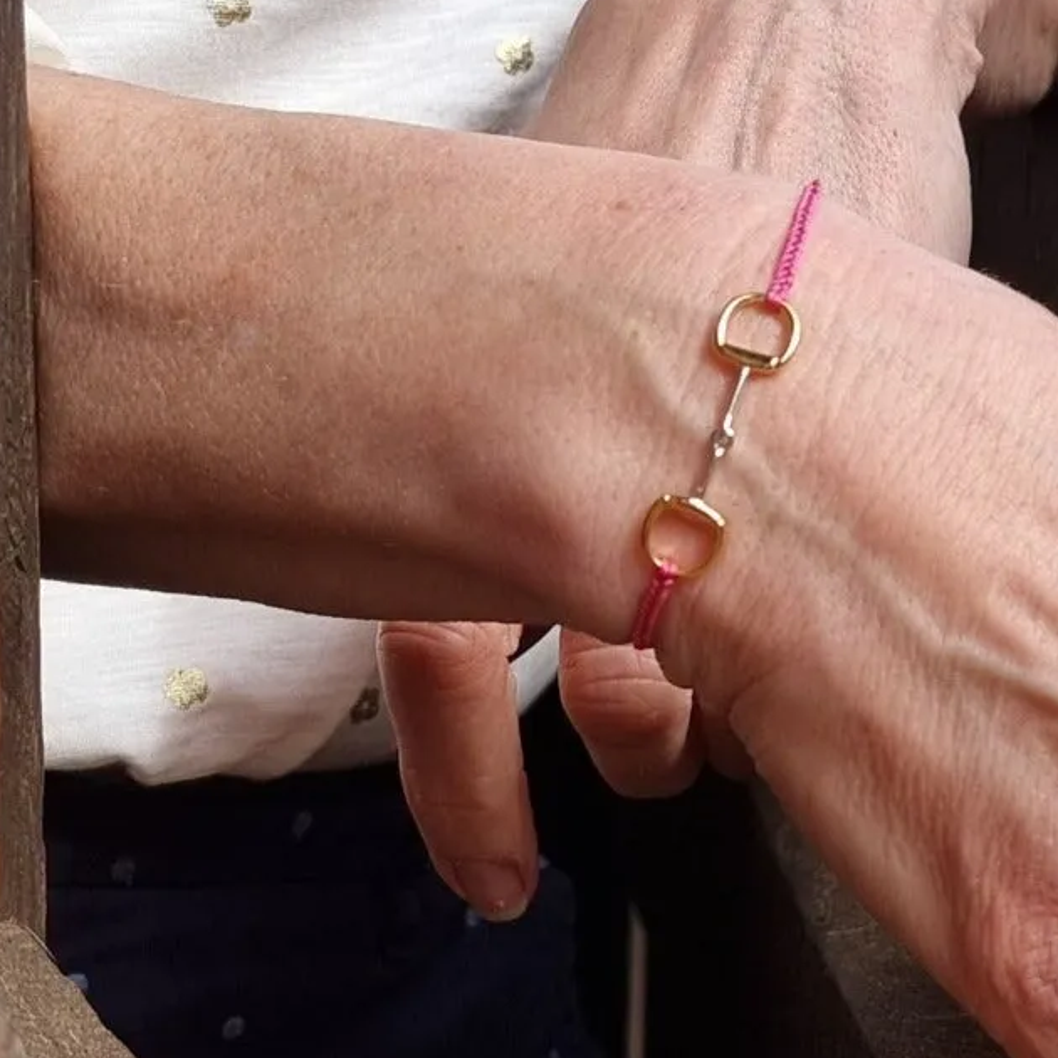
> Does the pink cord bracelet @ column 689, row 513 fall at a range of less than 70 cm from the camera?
Yes.
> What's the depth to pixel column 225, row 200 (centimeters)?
45.1
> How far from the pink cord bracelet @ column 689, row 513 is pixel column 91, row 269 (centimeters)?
8.1
